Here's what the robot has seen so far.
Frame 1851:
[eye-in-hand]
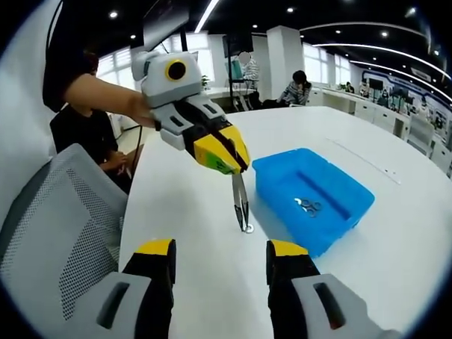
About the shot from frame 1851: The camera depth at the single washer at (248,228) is 0.199 m.
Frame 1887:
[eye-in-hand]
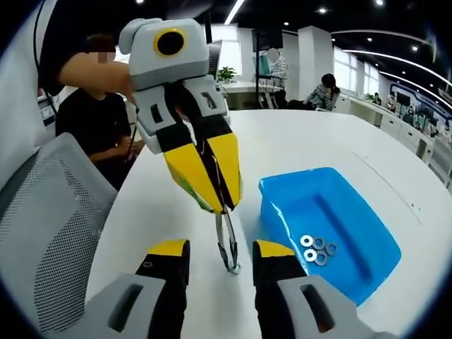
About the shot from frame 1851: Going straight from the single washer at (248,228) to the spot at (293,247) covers 0.116 m.
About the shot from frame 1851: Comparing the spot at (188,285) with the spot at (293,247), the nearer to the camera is the spot at (293,247).
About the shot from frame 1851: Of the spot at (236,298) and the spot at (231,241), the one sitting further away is the spot at (231,241).
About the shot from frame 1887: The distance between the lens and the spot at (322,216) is 0.183 m.
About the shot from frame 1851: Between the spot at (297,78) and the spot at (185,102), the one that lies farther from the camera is the spot at (297,78).
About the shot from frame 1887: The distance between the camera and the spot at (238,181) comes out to 0.096 m.
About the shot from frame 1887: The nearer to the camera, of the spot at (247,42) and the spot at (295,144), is the spot at (295,144).
